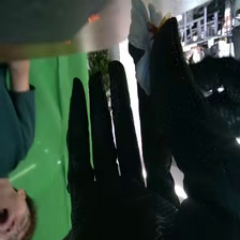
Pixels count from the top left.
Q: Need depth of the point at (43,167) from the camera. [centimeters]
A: 117 cm.
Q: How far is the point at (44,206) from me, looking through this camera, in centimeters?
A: 120 cm.
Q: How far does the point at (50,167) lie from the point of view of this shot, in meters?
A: 1.22 m.
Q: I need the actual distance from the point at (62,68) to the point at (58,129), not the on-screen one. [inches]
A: 14 in.
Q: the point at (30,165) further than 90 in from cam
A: No.
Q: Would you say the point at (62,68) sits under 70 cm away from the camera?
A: No.
